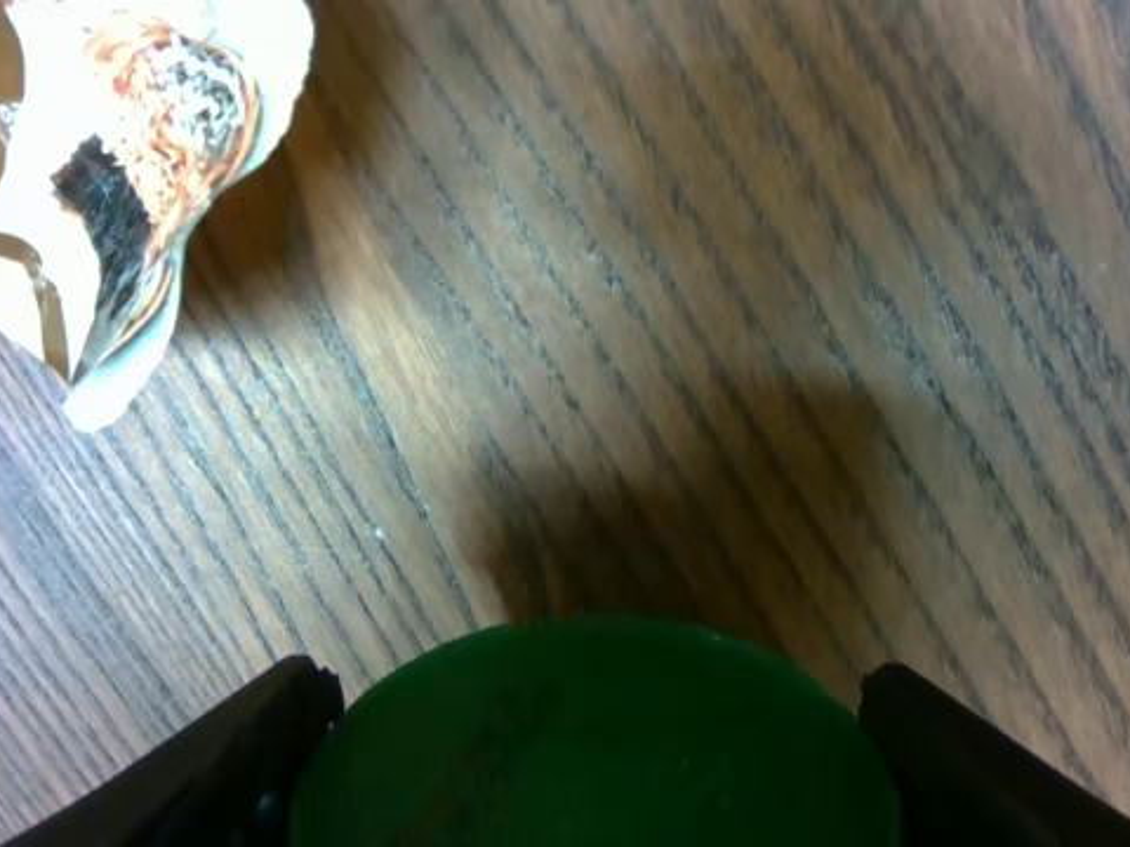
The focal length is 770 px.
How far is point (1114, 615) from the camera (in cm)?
11.2
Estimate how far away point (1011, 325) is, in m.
0.102
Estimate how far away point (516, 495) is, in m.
0.116
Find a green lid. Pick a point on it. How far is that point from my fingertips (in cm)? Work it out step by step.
Where the fingertips would meet: at (613, 700), depth ≈ 9.5 cm
Green lid: at (592, 730), depth ≈ 8.2 cm
Forward = object depth - fingertip depth = 8.2 - 9.5 = -1.3 cm
Right of the fingertips ≈ -0.2 cm
Down from the fingertips ≈ -0.2 cm
Total distance = sqrt(forward^2 + right^2 + down^2) = sqrt((-1.3)^2 + (-0.2)^2 + (-0.2)^2) = 1.3 cm
